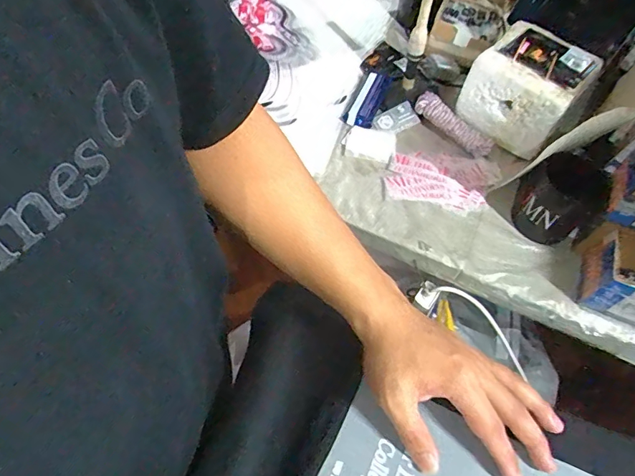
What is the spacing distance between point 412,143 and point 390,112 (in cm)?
6.1

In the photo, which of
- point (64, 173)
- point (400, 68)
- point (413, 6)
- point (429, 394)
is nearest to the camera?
point (64, 173)

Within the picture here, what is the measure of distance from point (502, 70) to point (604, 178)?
0.663 feet

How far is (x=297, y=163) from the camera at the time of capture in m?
0.36

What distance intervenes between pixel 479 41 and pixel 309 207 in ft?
1.94

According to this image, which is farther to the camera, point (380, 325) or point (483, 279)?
point (483, 279)

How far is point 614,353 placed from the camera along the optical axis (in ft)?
1.90

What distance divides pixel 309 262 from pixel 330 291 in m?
0.03

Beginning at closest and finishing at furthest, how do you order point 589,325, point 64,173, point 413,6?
point 64,173 < point 589,325 < point 413,6

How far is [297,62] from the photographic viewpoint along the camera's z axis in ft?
2.63

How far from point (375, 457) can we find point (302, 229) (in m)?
0.18

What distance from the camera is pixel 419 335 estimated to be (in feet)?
1.15

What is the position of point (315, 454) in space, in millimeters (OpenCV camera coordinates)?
(-1, 163, 345)

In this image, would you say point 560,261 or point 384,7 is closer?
point 560,261

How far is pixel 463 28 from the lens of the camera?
0.81 meters

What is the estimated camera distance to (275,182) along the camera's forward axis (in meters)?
0.35

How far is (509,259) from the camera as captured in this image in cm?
60.6

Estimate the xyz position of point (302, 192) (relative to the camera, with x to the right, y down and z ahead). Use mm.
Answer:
(-12, -35, 355)

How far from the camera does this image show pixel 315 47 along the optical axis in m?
0.82

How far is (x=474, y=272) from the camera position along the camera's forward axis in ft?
1.94

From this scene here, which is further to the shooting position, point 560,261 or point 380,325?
point 560,261

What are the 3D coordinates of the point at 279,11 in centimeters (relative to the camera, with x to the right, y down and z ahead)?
(-7.1, -42.4, 85.9)

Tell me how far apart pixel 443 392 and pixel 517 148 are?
485 mm
